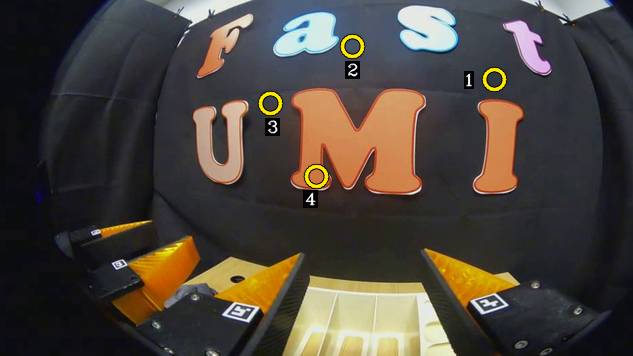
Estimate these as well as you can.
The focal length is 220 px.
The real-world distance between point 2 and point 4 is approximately 43.1 centimeters.
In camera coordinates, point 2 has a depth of 49.1 centimeters.
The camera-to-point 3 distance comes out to 59.3 centimeters.
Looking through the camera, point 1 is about 37.4 centimeters away.
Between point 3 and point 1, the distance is 65.9 centimeters.
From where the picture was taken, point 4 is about 58.4 centimeters away.
